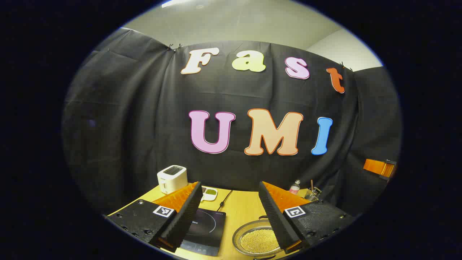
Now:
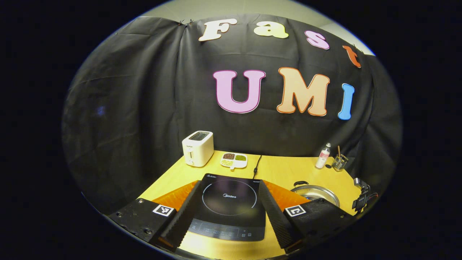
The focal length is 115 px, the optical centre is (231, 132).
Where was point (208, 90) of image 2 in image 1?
[185, 127]
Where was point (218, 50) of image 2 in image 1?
[196, 86]
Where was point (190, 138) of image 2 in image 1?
[164, 171]
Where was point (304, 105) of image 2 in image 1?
[272, 147]
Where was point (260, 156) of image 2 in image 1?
[230, 191]
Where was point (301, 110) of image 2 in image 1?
[270, 152]
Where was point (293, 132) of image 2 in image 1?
[263, 170]
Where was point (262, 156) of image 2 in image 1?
[233, 191]
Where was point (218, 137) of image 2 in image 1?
[192, 171]
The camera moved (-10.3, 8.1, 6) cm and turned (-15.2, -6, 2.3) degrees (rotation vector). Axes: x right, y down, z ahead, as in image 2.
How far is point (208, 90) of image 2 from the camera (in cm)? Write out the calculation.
Match in image 1: (185, 127)
Lens distortion: too large to triangulate
Estimated depth ≈ 65.6 cm
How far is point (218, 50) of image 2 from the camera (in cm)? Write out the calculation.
Match in image 1: (196, 86)
Lens distortion: too large to triangulate
Estimated depth ≈ 54.1 cm
